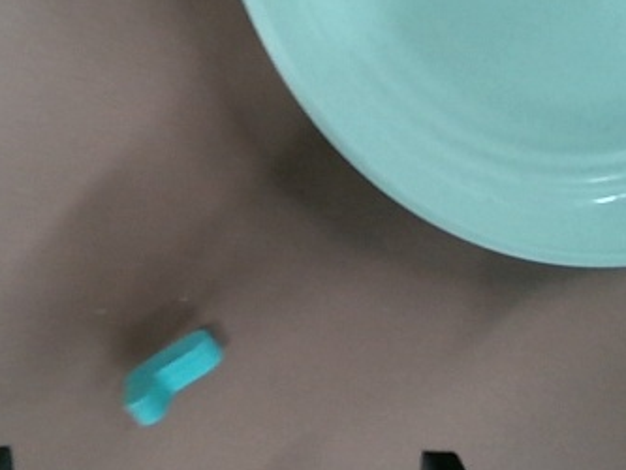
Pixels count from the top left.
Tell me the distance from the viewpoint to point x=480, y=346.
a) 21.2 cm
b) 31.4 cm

a

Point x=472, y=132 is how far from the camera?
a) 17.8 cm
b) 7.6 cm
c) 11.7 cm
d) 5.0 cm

a

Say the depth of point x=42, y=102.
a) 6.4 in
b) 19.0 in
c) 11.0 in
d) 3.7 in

a

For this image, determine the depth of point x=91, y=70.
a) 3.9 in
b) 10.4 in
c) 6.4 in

c

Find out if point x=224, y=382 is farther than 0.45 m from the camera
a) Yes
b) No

b

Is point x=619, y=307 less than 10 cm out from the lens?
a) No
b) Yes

a

